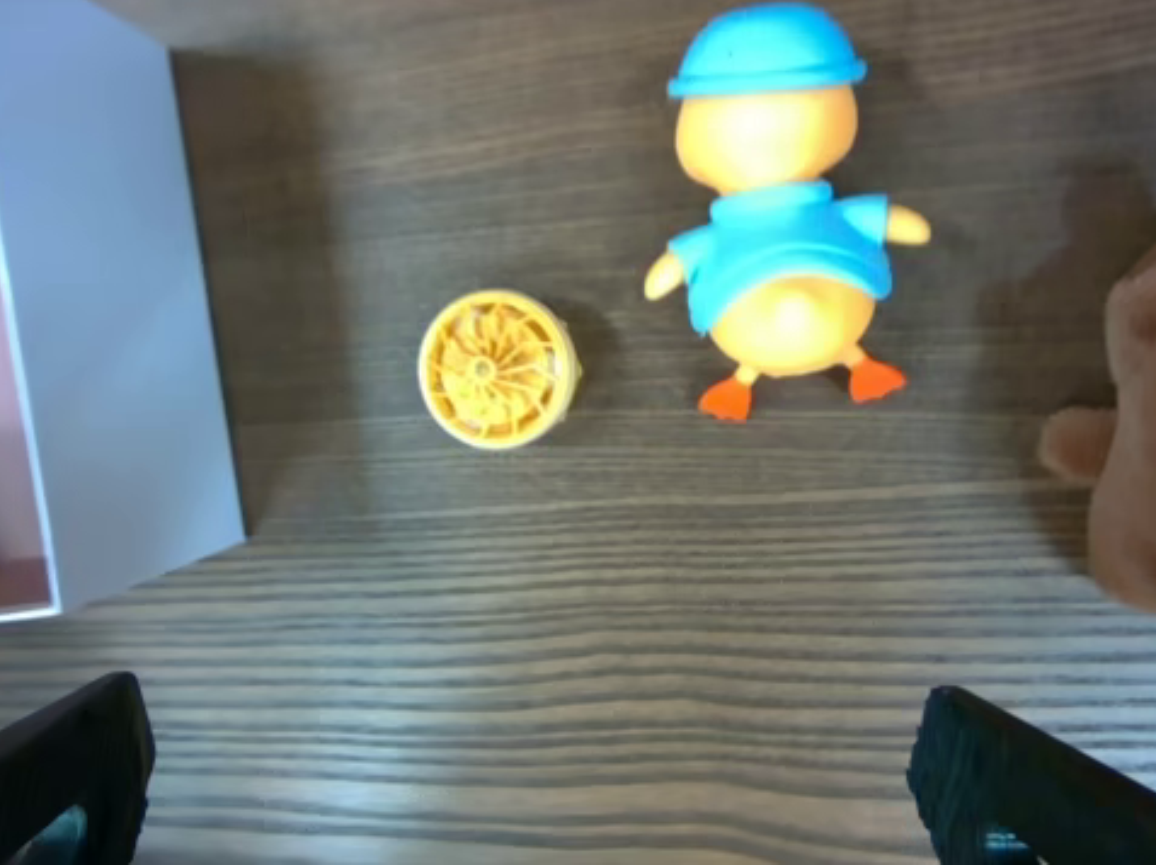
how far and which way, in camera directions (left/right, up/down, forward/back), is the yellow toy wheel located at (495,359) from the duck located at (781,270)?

Left 3.1 inches, then down 0.8 inches, then forward 1.8 inches.

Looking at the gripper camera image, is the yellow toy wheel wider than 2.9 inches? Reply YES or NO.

NO.

